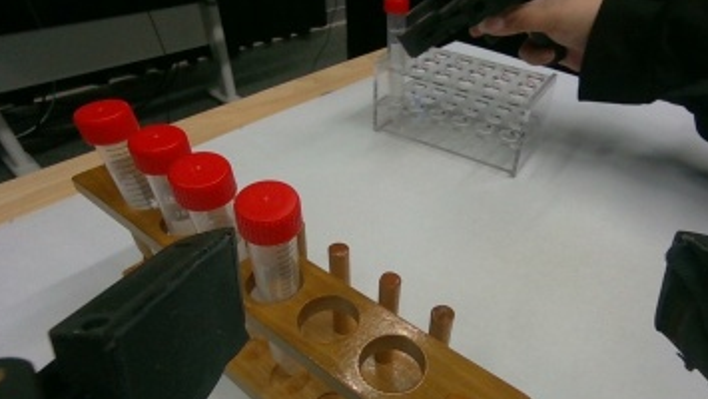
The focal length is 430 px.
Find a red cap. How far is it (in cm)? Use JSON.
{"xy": [202, 180], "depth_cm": 14.6}
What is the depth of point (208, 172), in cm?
14.9
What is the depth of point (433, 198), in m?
0.37
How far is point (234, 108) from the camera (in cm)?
51.7
